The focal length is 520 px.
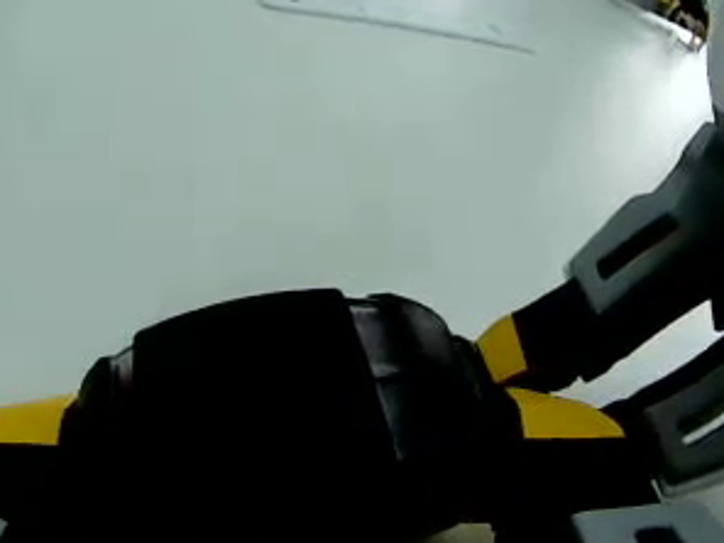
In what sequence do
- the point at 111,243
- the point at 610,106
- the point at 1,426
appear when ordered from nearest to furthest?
the point at 1,426
the point at 111,243
the point at 610,106

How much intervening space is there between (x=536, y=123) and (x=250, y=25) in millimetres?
232

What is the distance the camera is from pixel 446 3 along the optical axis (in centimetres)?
53.8

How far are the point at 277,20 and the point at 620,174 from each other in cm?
29.6

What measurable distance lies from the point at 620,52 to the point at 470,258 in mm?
633

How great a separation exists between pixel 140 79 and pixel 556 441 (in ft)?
0.890

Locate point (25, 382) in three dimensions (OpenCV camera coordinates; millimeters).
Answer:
(-103, 41, 138)

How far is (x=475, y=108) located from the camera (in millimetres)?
361

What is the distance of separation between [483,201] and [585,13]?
2.468 feet

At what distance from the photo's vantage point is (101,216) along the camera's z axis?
19.1 cm

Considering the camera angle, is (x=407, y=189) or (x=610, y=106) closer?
(x=407, y=189)

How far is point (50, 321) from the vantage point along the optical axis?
15.5cm

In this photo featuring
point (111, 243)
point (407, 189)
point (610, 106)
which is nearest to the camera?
point (111, 243)

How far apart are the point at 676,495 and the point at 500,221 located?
7.45 inches

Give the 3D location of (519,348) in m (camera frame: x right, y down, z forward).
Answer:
(0.047, 0.024, 0.150)

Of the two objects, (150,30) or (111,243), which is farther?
(150,30)

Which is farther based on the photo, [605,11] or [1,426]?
[605,11]

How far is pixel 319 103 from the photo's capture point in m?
0.298

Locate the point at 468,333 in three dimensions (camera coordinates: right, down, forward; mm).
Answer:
(44, 27, 214)

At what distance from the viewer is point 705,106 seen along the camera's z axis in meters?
0.661

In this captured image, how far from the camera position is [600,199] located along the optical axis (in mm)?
328

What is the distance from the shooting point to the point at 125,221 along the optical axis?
19.4cm

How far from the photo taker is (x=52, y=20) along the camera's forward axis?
27.3 cm
